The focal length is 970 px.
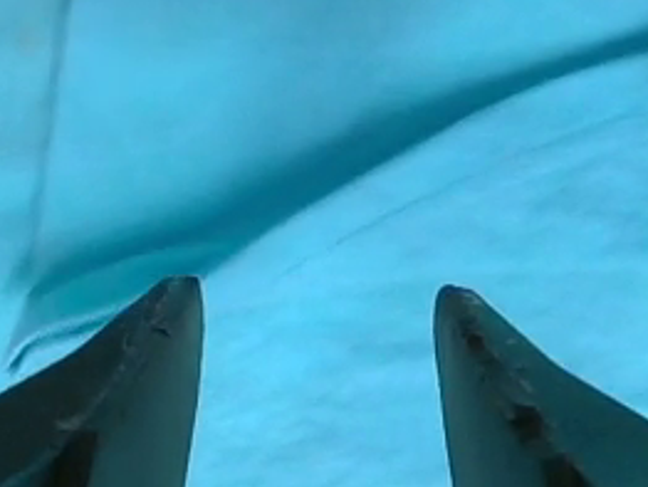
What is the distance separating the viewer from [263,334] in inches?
9.31

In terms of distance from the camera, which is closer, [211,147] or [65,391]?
[65,391]

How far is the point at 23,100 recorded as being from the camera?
7.96 inches

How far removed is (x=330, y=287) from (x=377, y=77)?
53 millimetres

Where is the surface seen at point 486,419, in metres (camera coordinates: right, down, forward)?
(0.018, 0.020, 0.111)

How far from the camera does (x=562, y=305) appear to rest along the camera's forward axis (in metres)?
0.24

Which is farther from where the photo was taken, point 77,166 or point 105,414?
point 77,166

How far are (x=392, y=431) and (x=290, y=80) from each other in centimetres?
10.1

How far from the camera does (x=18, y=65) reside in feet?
0.65

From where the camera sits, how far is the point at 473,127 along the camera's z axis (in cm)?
21.1

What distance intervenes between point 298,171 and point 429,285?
1.72 inches

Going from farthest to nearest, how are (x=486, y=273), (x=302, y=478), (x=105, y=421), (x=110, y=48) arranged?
(x=302, y=478) → (x=486, y=273) → (x=110, y=48) → (x=105, y=421)

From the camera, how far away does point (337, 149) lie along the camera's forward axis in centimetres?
21.3

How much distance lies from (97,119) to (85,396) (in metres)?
0.12

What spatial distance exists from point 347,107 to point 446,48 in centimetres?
2.5

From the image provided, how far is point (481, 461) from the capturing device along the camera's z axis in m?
0.12

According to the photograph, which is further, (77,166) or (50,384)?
(77,166)

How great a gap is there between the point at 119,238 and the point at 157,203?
1.2 centimetres

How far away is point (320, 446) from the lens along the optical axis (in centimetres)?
25.6

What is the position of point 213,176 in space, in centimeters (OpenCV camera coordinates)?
(-2.4, -1.5, 21.4)

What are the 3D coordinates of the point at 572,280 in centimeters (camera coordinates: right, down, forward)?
(6.0, 0.9, 23.4)

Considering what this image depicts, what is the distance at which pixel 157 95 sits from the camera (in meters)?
0.20

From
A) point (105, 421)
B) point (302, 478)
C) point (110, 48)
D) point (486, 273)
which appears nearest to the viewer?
point (105, 421)
